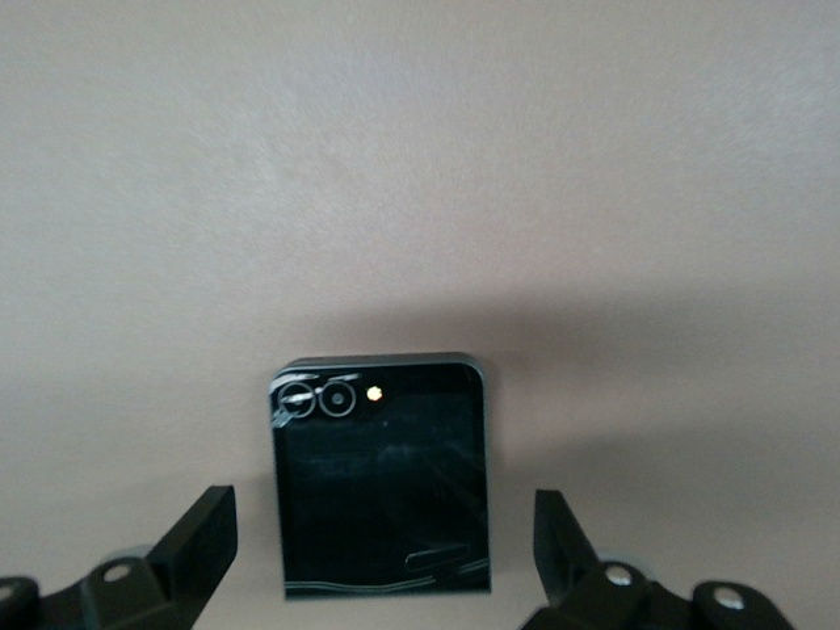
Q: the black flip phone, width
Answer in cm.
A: Approx. 7.0 centimetres
